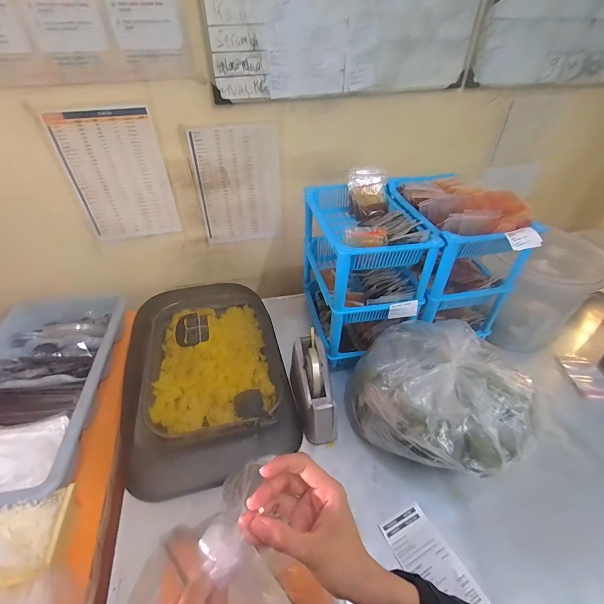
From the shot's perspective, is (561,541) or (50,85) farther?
(50,85)

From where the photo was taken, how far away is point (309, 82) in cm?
72.9

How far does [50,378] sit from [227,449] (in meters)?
0.405

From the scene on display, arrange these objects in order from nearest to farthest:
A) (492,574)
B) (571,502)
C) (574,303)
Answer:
(492,574) → (571,502) → (574,303)

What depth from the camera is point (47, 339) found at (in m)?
0.770

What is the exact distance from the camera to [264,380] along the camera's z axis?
2.252ft

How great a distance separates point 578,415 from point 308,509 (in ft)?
2.295

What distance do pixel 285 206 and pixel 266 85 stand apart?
0.278 m

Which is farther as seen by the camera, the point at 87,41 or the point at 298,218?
the point at 298,218

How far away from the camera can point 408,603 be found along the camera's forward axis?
0.289m

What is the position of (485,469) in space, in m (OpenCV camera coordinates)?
(0.276, 0.252, 0.494)

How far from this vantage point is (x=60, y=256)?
0.818 metres

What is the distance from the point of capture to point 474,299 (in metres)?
0.713

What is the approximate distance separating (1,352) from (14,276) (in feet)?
0.618

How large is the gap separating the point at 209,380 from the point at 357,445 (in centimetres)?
32.3

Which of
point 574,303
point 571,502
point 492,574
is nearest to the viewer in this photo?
point 492,574

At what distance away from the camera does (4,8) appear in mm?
558

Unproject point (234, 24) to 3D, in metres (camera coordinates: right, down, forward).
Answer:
(-0.131, -0.537, 0.634)

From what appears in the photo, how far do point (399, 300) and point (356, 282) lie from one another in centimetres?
17.8

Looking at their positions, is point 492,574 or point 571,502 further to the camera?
point 571,502

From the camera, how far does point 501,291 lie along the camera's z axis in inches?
27.83

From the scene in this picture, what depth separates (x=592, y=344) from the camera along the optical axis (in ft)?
3.270

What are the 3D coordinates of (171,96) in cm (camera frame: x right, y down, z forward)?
(-27.3, -42.9, 68.4)
